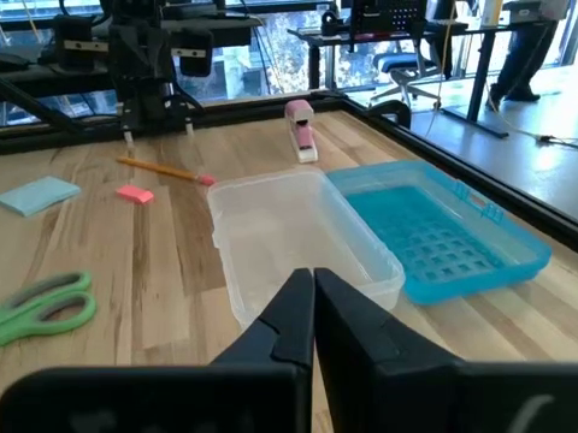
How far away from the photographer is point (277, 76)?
11.367 ft

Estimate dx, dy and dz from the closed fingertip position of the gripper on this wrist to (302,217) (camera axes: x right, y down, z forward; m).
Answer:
(0.007, -0.018, 0.331)

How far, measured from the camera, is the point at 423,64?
3.323 metres

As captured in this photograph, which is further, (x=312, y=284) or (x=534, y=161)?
(x=534, y=161)

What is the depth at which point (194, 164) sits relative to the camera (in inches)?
22.75

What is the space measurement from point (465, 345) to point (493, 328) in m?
0.031

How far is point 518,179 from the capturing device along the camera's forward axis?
2.401 meters

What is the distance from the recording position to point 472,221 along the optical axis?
406 mm

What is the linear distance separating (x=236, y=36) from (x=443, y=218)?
2.687 feet

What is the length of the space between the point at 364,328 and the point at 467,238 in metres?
0.363

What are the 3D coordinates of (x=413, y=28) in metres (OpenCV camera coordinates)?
(0.760, -1.153, 2.420)

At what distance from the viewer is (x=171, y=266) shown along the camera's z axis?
0.373 meters

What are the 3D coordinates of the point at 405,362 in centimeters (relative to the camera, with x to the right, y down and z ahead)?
(1.7, 2.2, 5.9)

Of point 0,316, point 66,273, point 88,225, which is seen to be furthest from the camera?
point 88,225

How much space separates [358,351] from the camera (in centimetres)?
6.5

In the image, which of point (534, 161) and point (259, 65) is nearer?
point (534, 161)

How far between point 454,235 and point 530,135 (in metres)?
3.140

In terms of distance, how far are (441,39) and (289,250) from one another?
2.750 m

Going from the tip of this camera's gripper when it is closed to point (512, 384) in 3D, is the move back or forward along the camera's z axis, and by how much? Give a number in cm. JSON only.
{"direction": "back", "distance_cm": 7.3}

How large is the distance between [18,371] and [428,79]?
3.786 meters

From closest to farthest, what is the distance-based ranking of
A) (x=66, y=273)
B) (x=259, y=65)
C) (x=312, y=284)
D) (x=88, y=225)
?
(x=312, y=284) → (x=66, y=273) → (x=88, y=225) → (x=259, y=65)

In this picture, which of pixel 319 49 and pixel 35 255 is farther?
pixel 319 49

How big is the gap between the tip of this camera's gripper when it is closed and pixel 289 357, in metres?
0.050

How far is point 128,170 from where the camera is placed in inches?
22.29

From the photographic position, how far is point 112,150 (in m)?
0.629

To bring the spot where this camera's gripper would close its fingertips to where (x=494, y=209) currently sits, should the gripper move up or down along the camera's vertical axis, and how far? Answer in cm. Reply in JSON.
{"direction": "up", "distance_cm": 2.6}

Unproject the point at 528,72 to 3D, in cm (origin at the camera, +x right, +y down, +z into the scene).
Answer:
(199.1, -120.1, 331.2)
